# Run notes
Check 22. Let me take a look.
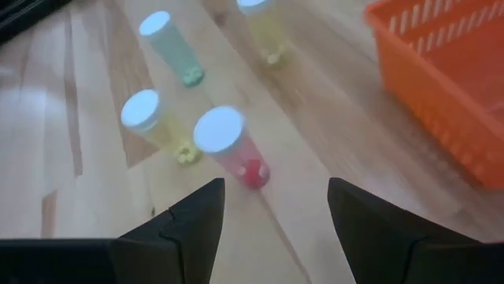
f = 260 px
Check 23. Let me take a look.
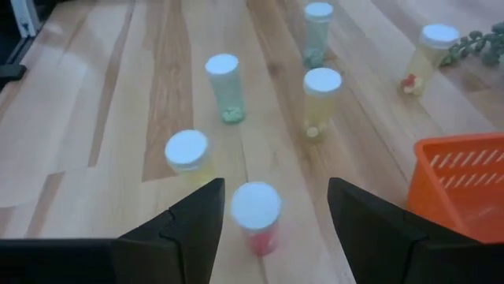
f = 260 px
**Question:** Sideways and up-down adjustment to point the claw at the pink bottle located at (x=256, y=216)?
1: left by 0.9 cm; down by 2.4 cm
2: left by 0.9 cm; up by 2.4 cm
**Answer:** 1

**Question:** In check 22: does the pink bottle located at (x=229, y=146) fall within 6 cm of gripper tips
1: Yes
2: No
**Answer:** 1

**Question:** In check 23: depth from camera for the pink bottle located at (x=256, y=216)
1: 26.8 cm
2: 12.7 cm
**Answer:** 2

